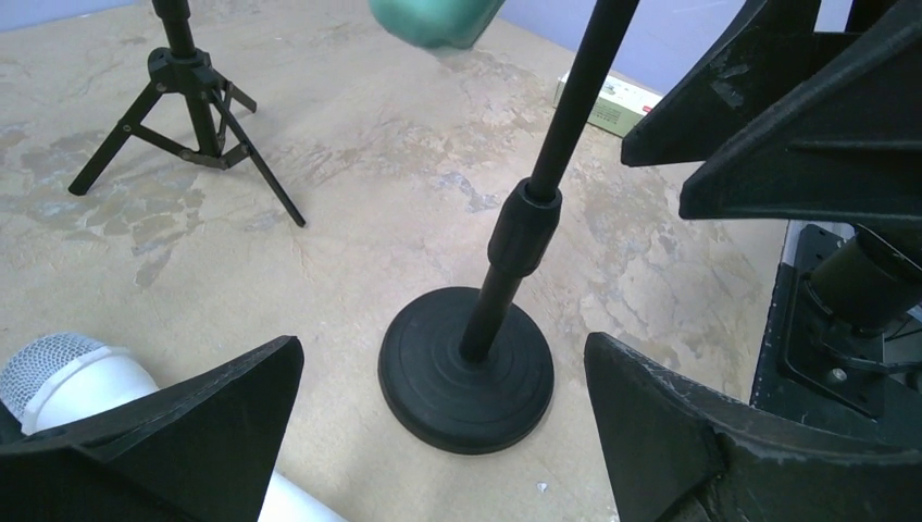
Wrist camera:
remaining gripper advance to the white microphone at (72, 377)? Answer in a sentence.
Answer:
Measured along the approach axis, the fingertips are short of the white microphone at (72, 377) by 0.8 inches.
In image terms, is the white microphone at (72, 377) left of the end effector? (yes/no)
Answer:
yes
